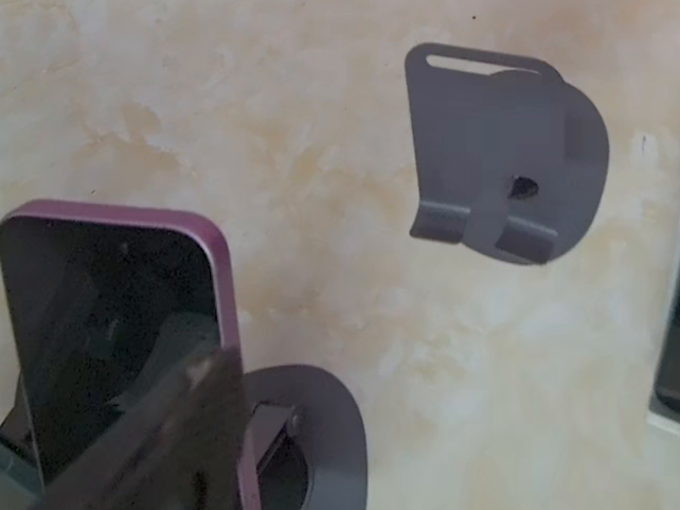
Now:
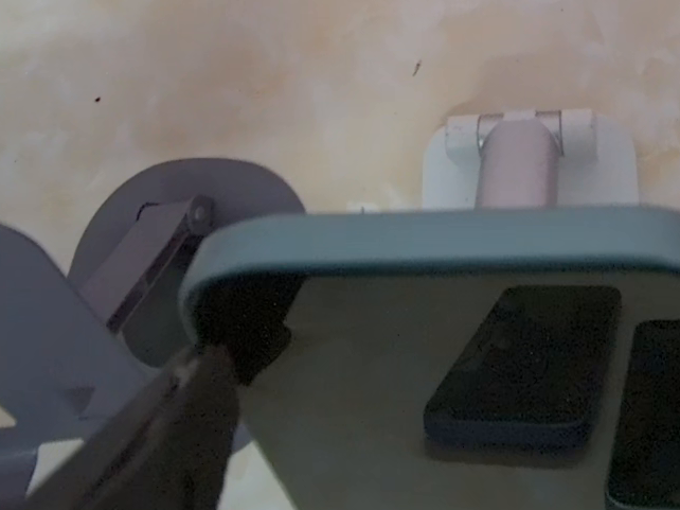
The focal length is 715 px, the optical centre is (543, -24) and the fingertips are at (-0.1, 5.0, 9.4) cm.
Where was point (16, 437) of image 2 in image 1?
[464, 198]
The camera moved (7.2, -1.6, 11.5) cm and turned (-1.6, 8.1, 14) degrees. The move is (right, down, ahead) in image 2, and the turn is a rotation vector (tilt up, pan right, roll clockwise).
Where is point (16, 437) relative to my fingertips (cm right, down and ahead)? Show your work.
In image 1: (464, 198)
Lens distortion: small
Corrected for the turn = (464, 198) rotated by (1.6, -8.1, -14) degrees = (417, 206)
Parallax in x = 417 - 16 = 401 px
Pixels from centre = 417 - 543 = -126 px
Depth = (focal length * move right - pixels from centre * move ahead) / parallax = (715 * 7.2 - (-126) * 11.5) / 401 = (5148 - (-1449)) / 401 = 6597 / 401 = 16.5 cm
Right of the camera ~ -12.2 cm
Down from the camera ~ 10.0 cm
Offset = (right, down, depth) - fingertips = (-12.2, 10.0, 16.5) - (-0.1, 5.0, 9.4) = (-12.1, 5.0, 7.1) cm
Between the fingers? no
